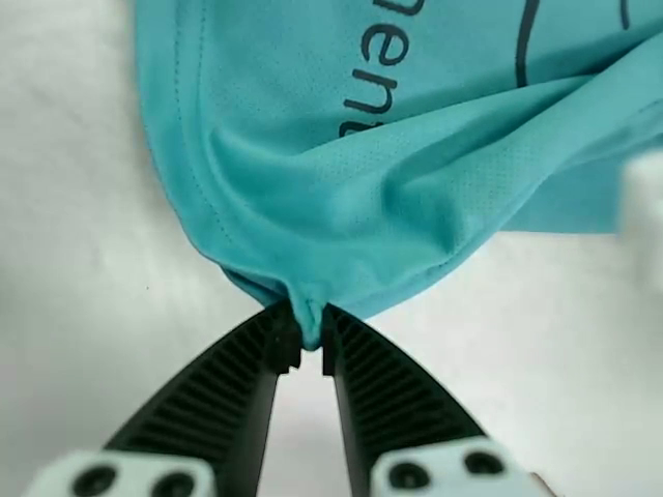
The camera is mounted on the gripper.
How far apart are the spot at (84,424) and the spot at (182,282) in real space, point to point? Measure in cm. No need to be exact. Tell me briefly.

Roughly 8 cm.

Judging from the image, how far is the spot at (90,276) from the spot at (605,199)? Measure in cm. No need to be exact. Tell me briefly.

Close to 18 cm.

Which is further into the scene, the spot at (576,431) or the spot at (182,282)? Answer in a sentence.

The spot at (576,431), it's more distant.

